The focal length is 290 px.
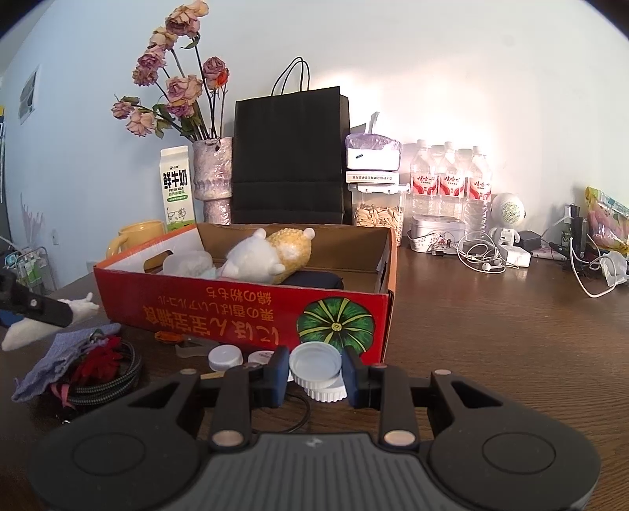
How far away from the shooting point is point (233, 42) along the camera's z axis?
0.575 m

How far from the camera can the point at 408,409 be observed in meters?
0.068

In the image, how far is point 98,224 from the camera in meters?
0.973

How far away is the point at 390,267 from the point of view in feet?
0.797

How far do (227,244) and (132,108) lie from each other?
53.2 centimetres

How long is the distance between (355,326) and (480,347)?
140 millimetres

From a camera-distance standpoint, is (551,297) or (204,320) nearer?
(204,320)

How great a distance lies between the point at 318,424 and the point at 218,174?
0.603 meters

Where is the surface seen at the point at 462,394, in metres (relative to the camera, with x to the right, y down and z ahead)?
(0.045, 0.034, 0.077)

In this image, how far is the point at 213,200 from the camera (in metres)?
0.648

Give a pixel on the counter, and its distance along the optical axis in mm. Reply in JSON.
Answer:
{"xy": [491, 322], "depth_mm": 287}

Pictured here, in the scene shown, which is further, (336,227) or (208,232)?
(208,232)

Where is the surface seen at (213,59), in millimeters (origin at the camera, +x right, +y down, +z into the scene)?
(-212, -469, 450)

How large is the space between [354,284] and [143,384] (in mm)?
284

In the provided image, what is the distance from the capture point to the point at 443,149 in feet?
1.812

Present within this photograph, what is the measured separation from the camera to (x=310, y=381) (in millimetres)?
121

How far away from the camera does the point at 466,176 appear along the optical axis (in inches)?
21.32

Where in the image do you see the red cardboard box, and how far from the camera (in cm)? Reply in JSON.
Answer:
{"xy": [252, 315], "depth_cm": 23.0}

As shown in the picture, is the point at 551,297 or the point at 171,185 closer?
the point at 551,297
